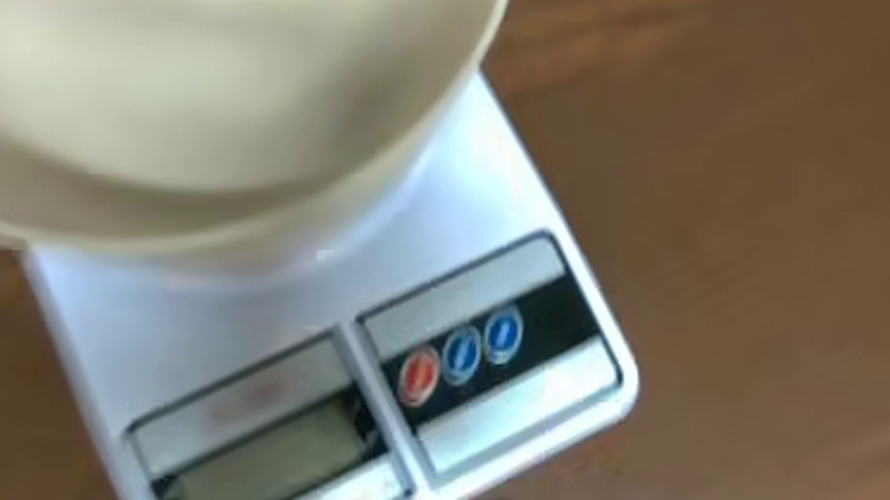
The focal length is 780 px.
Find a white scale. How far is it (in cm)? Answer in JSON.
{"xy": [322, 396], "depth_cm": 22.8}
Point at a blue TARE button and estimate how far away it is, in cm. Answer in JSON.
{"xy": [503, 325], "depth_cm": 23.8}
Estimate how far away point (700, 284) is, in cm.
26.7
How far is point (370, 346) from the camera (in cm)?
23.2
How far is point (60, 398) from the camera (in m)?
0.24
